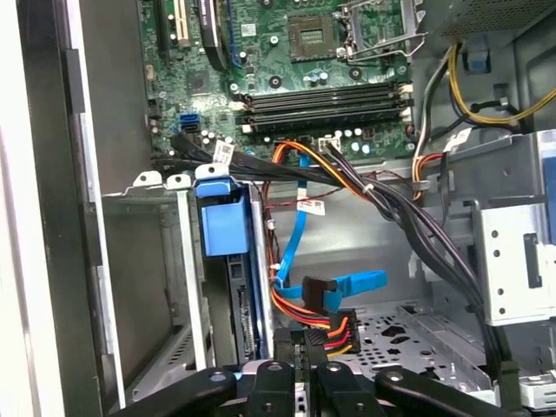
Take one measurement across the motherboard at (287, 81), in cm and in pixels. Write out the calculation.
Real size: about 24.5 cm
Edges: (146, 81), (410, 81)
Apparent size = 410 - 146 = 264 px
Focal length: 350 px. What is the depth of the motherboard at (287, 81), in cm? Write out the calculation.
Distance = focal length * real size / apparent size = 350 * 24.5 / 264 = 32.5 cm
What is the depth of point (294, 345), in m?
0.15
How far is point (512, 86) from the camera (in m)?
0.33
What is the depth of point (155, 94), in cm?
32.0
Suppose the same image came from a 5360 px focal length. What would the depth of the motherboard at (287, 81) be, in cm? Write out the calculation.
Distance = focal length * real size / apparent size = 5360 * 24.5 / 264 = 497.4 cm
